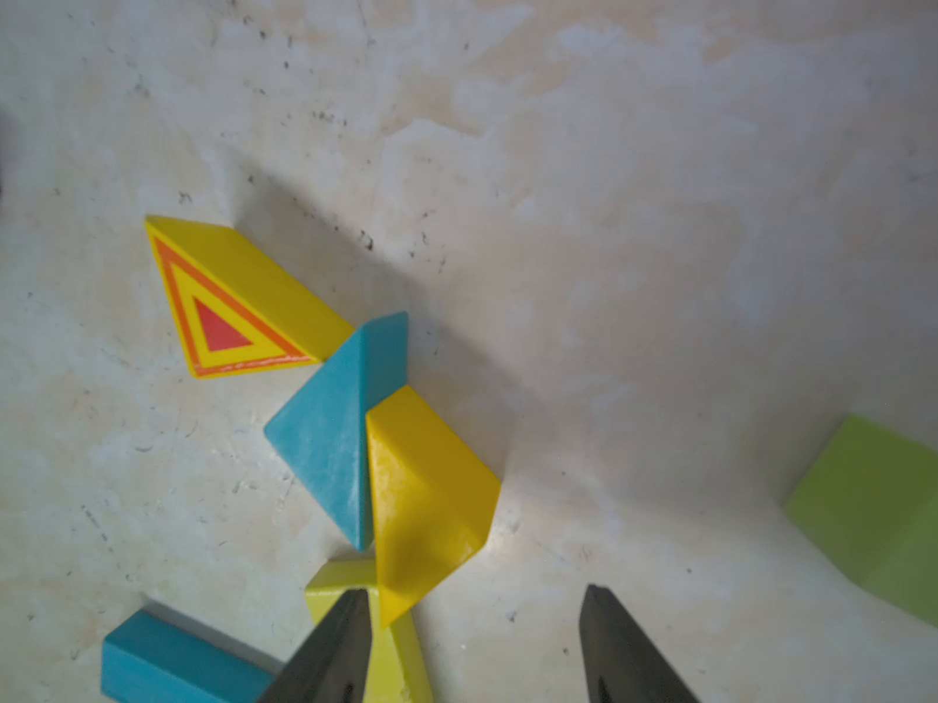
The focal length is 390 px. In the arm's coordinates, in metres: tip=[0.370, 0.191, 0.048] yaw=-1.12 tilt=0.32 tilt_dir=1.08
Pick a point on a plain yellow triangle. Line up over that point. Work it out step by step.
Plain yellow triangle: pixel (430, 500)
Going straight down, the gripper lands at: (501, 519)
Gap right in the picture ≈ -0.015 m
Gap up in the picture ≈ 0.020 m
Picture right, in the arm's axes = (cos(yaw), sin(yaw)) = (cos(-1.12), sin(-1.12)) = (0.436, -0.900)
Picture up, in the arm's axes = (-sin(yaw), cos(yaw)) = (0.900, 0.436)
Move = gap right * picture right + gap up * picture up = -0.015 * (0.436, -0.900) + 0.020 * (0.900, 0.436) = (0.011, 0.022) m
Target = tip + move = (0.370, 0.191) + (0.011, 0.022) = (0.381, 0.213) m
Distance to move = sqrt(0.011^2 + 0.022^2) = 0.025 m
Lined up before moving (within 0.02 m)? 0.025 >= 0.02, so no
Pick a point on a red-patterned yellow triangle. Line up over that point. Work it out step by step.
Red-patterned yellow triangle: pixel (227, 311)
Going straight down, the gripper lands at: (501, 519)
Gap right in the picture ≈ -0.070 m
Gap up in the picture ≈ 0.062 m
Picture right, in the arm's axes = (cos(yaw), sin(yaw)) = (cos(-1.12), sin(-1.12)) = (0.436, -0.900)
Picture up, in the arm's axes = (-sin(yaw), cos(yaw)) = (0.900, 0.436)
Move = gap right * picture right + gap up * picture up = -0.070 * (0.436, -0.900) + 0.062 * (0.900, 0.436) = (0.025, 0.090) m
Target = tip + move = (0.370, 0.191) + (0.025, 0.090) = (0.395, 0.281) m
Distance to move = sqrt(0.025^2 + 0.090^2) = 0.093 m
Lined up before moving (within 0.02 m)? 0.093 >= 0.02, so no
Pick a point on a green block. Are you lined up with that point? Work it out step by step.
Green block: pixel (921, 529)
Going straight down, the gripper lands at: (501, 519)
Gap right in the picture ≈ 0.087 m
Gap up in the picture ≈ 0.026 m (as if seen from straight overhead; perspective puts the point's pixel below the landing spot)
Picture right, in the arm's axes = (cos(yaw), sin(yaw)) = (cos(-1.12), sin(-1.12)) = (0.436, -0.900)
Picture up, in the arm's axes = (-sin(yaw), cos(yaw)) = (0.900, 0.436)
Move = gap right * picture right + gap up * picture up = 0.087 * (0.436, -0.900) + 0.026 * (0.900, 0.436) = (0.061, -0.067) m
Target = tip + move = (0.370, 0.191) + (0.061, -0.067) = (0.431, 0.124) m
Distance to move = sqrt(0.061^2 + (-0.067)^2) = 0.091 m
Lined up (within 0.02 m)? 0.091 >= 0.02, so no
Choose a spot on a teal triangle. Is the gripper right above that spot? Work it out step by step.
Teal triangle: pixel (325, 437)
Going straight down, the gripper lands at: (501, 519)
Gap right in the picture ≈ -0.043 m
Gap up in the picture ≈ 0.033 m
Picture right, in the arm's axes = (cos(yaw), sin(yaw)) = (cos(-1.12), sin(-1.12)) = (0.436, -0.900)
Picture up, in the arm's axes = (-sin(yaw), cos(yaw)) = (0.900, 0.436)
Move = gap right * picture right + gap up * picture up = -0.043 * (0.436, -0.900) + 0.033 * (0.900, 0.436) = (0.011, 0.053) m
Target = tip + move = (0.370, 0.191) + (0.011, 0.053) = (0.381, 0.244) m
Distance to move = sqrt(0.011^2 + 0.053^2) = 0.054 m
Lined up (within 0.02 m)? 0.054 >= 0.02, so no
